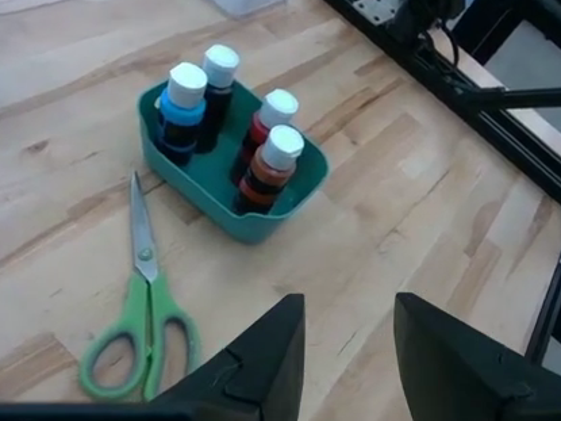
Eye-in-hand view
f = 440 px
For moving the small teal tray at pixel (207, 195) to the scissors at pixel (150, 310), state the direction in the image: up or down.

Down.

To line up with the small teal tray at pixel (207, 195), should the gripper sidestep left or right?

Left.

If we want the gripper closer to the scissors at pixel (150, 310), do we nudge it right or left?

Left.

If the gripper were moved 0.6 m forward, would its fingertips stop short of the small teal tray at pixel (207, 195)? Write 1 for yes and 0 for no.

0

